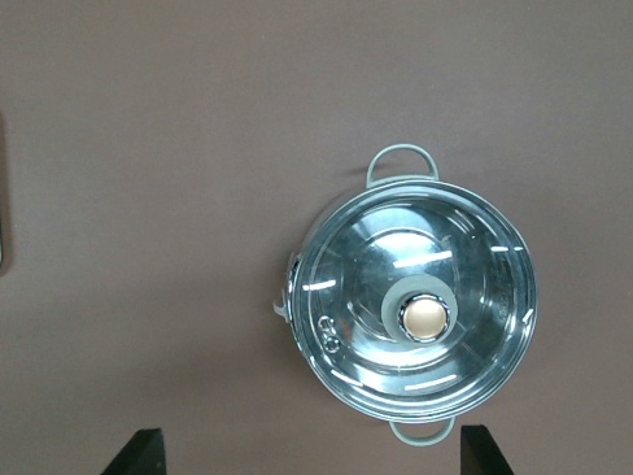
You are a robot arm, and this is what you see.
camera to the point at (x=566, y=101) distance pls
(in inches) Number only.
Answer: 23.1
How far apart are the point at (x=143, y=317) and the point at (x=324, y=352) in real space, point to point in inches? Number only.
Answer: 10.1
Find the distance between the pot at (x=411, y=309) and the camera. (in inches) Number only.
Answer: 17.2
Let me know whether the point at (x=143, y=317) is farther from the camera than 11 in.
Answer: Yes.
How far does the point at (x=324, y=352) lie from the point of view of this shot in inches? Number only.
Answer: 19.8
